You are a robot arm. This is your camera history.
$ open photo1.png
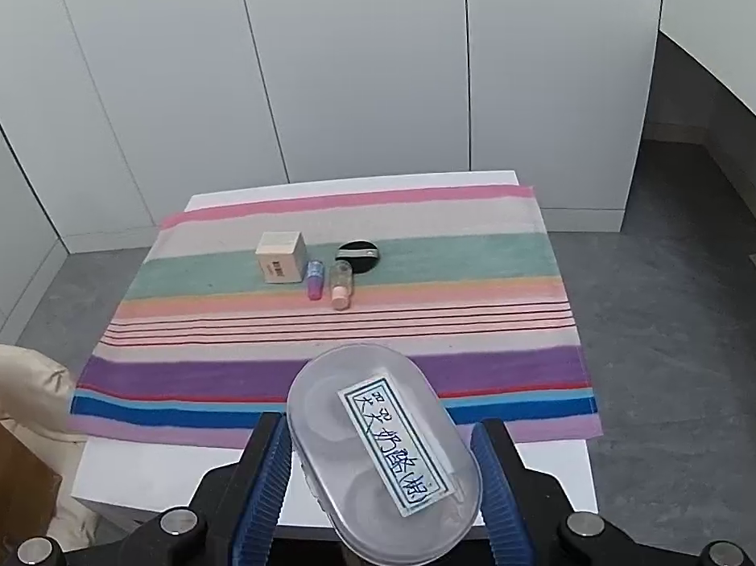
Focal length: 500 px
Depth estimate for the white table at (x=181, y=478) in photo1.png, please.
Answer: About 0.456 m
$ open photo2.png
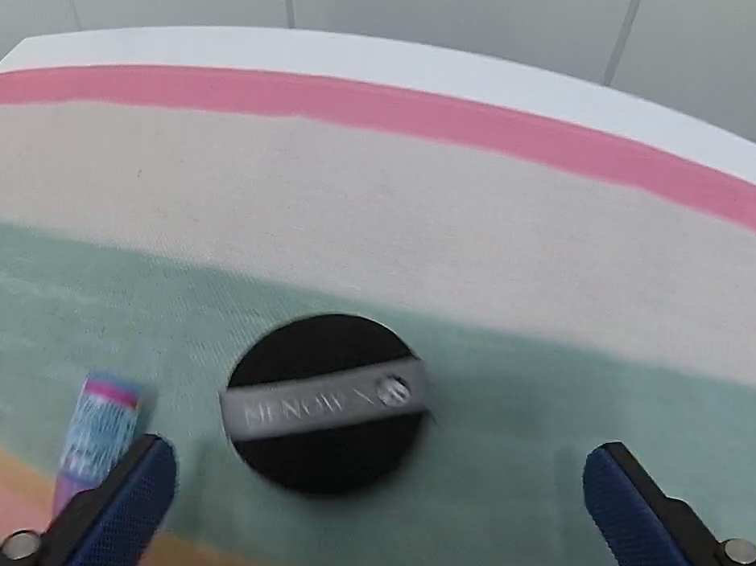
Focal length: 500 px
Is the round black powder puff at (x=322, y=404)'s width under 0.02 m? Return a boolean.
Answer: False
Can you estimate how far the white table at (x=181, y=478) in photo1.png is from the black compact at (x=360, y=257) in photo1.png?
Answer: About 0.340 m
